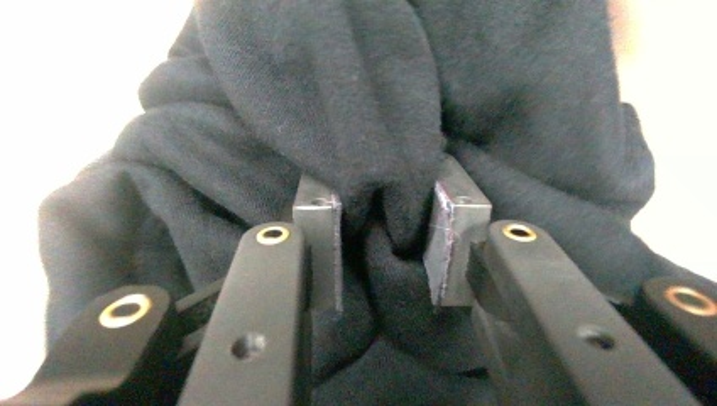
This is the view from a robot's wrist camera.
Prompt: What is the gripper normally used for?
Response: It is normally used for grasping and holding objects.

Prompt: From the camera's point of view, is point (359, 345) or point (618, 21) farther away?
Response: Point (618, 21)

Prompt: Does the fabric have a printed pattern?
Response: No, it looks plain, with soft folds and wrinkles but no visible print.

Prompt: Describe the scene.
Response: A gripper with two metal-tipped jaws reaches in from the bottom of the view toward a bunched-up piece of dark fabric. Part of the fabric is gathered between the jaws. The background is bright and nearly white.

